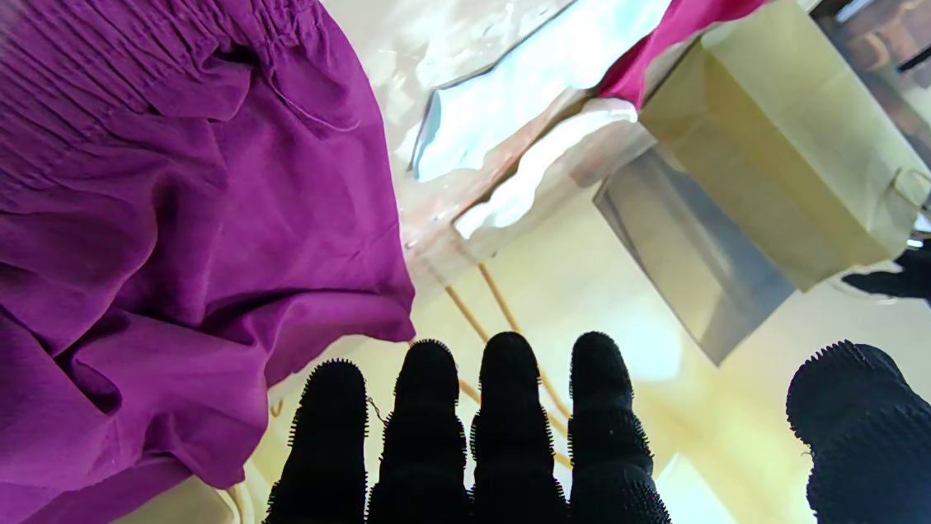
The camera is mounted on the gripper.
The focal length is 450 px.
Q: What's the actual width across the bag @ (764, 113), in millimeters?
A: roughly 278 millimeters
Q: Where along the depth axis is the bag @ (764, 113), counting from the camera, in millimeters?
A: roughly 434 millimeters
